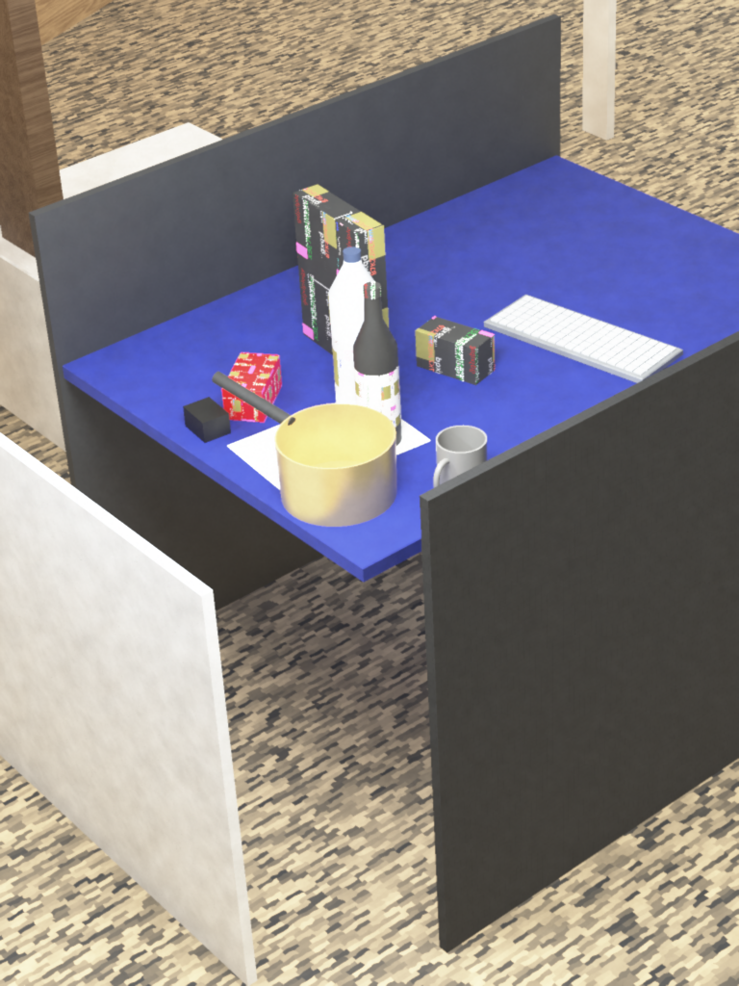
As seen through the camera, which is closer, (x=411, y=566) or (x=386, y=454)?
(x=386, y=454)

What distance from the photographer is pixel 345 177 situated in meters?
4.163

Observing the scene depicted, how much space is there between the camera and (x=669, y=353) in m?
3.789

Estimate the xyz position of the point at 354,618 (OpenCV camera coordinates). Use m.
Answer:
(-0.031, 0.263, 4.388)

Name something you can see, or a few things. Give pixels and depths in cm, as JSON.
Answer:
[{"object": "keyboard", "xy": [583, 339], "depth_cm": 384.4}, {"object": "bottle", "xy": [377, 361], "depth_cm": 349.7}]

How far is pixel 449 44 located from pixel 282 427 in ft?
12.351

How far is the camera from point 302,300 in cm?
389.8

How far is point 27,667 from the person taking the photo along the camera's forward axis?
148.69 inches

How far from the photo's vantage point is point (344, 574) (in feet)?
14.829

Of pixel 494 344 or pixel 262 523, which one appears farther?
pixel 262 523

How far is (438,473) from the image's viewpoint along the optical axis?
11.141 feet

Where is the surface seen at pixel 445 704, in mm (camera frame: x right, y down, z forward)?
(121, 333, 3301)

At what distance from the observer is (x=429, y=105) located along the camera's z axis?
166.56 inches

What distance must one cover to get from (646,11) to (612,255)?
3217mm

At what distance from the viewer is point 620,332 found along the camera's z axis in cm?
385.8

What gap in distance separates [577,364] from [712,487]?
0.404 metres

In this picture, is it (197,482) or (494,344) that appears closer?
(494,344)

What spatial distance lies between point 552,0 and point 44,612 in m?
4.265
